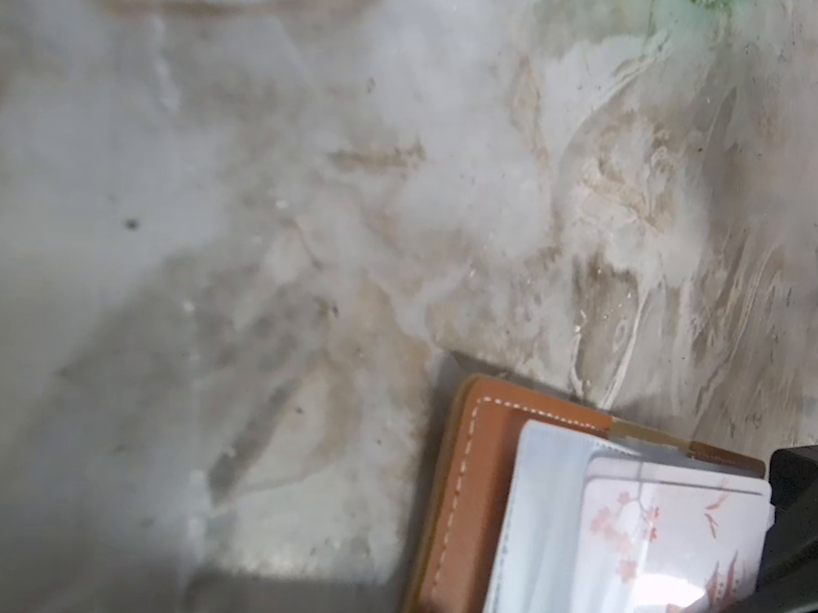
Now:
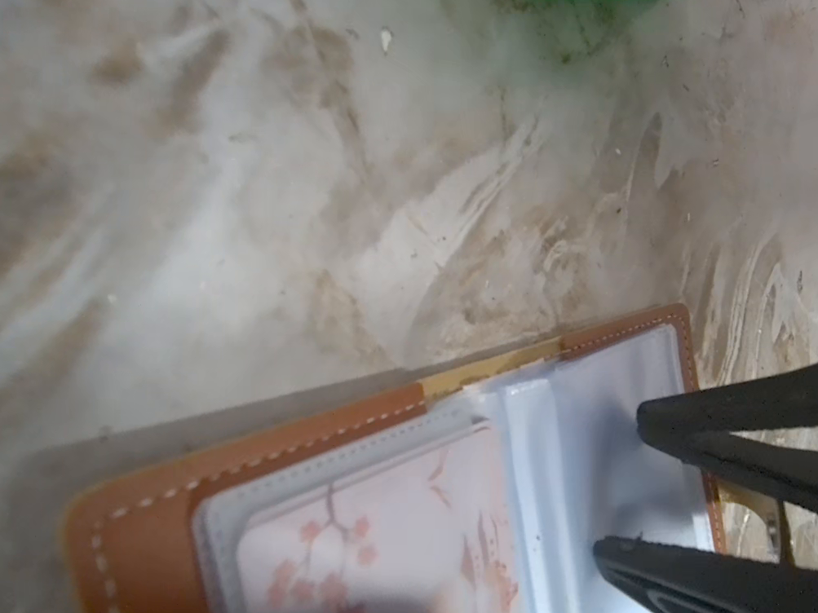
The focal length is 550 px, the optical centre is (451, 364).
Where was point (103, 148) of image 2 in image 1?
out of view
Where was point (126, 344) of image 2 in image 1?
[399, 16]
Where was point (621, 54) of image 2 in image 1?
[724, 22]
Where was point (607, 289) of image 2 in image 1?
[682, 211]
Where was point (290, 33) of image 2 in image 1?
out of view
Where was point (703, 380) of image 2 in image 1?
[722, 334]
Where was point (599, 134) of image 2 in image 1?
[701, 77]
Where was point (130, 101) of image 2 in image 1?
out of view
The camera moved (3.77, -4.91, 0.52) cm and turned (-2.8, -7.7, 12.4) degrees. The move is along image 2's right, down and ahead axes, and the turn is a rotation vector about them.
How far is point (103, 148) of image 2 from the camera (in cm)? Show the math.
Same point in image 1: out of view, so can't triangulate
Depth ≈ 7.5 cm
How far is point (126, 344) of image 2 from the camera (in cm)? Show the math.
Same point in image 1: (399, 16)
Lens distortion: small, but non-square pixels can throw off triangulation
Depth ≈ 7.7 cm
